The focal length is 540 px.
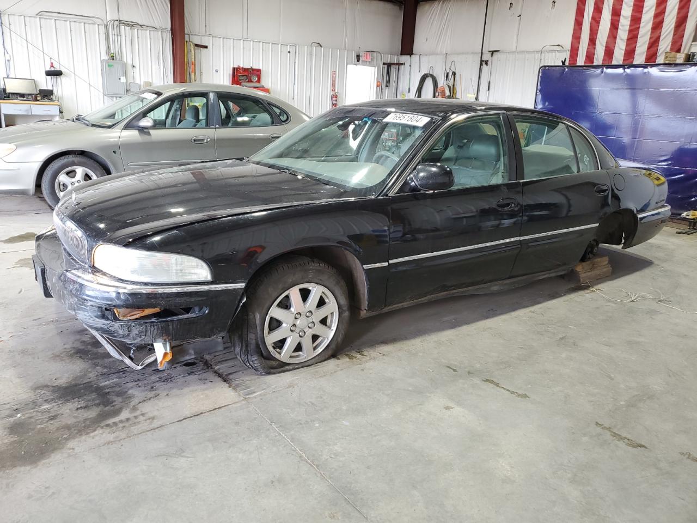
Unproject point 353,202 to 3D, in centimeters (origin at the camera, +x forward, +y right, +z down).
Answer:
(289, 2, -31)

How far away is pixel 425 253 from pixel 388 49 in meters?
13.2

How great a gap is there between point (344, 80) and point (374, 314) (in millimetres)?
12120

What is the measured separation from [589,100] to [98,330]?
780cm

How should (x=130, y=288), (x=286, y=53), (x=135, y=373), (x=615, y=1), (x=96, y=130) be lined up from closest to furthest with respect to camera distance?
(x=130, y=288) < (x=135, y=373) < (x=96, y=130) < (x=615, y=1) < (x=286, y=53)

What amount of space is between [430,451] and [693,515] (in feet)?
3.34

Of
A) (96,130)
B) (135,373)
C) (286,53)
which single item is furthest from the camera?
(286,53)

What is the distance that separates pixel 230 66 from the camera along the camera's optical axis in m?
12.1

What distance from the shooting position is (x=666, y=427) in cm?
265

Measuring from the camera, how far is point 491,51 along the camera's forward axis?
41.3 feet

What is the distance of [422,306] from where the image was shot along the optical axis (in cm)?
398

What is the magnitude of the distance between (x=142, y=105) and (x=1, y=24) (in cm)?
543

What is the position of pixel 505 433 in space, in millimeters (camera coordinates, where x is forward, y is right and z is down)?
(2521, 728, 801)

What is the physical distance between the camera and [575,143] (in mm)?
4109

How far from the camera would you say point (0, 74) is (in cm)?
955

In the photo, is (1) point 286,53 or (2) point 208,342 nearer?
(2) point 208,342

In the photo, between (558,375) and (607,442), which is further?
(558,375)

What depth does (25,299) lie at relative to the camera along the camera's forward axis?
146 inches

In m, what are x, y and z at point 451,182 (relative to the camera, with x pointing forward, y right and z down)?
(3.04, 0.58, -0.44)

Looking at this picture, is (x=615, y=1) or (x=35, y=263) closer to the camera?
(x=35, y=263)

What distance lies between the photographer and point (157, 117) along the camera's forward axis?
6.18 metres

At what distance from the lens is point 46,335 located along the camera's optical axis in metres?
3.21

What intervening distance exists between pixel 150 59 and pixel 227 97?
548cm
